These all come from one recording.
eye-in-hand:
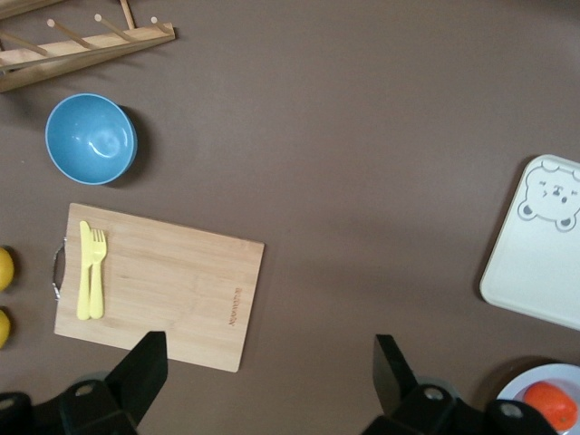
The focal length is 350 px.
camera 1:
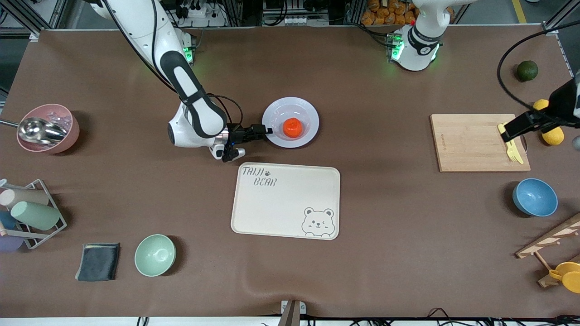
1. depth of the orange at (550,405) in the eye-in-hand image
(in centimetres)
about 59.1 cm
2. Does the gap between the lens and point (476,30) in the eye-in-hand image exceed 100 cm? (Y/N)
N
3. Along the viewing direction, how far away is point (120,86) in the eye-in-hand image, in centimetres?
about 56.3 cm
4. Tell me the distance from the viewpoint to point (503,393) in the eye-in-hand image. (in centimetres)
about 61.6 cm
